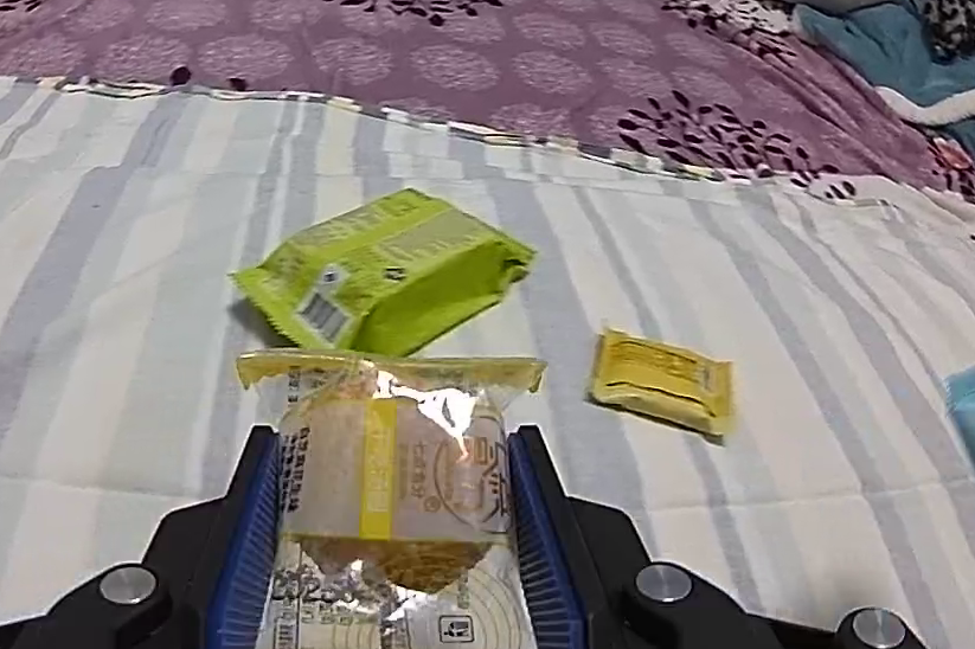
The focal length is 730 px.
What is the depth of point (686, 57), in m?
0.918
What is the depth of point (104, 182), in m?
0.458
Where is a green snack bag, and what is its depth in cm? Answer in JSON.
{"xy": [386, 287], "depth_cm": 33.2}
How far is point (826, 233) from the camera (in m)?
0.514
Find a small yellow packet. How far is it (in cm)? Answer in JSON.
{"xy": [660, 379], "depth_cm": 33.5}
